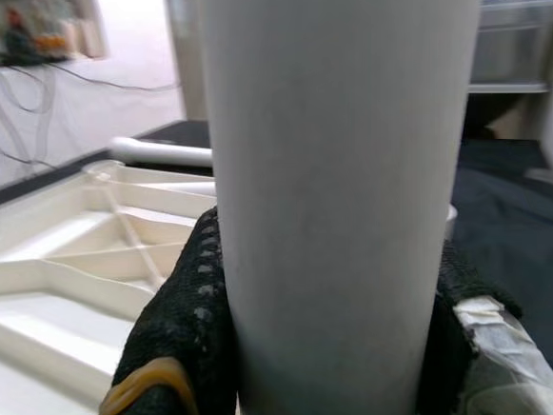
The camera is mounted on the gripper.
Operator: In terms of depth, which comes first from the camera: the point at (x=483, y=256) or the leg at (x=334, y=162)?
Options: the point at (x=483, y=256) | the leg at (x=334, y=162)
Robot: the leg at (x=334, y=162)
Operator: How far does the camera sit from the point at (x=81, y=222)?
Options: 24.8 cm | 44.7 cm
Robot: 44.7 cm
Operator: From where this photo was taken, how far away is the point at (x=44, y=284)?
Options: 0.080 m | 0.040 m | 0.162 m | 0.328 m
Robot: 0.328 m
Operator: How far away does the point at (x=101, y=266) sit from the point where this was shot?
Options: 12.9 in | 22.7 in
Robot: 12.9 in
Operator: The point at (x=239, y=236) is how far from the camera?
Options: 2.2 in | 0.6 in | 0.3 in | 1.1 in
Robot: 2.2 in
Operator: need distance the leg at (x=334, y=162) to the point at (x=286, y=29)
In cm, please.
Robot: 1.8 cm
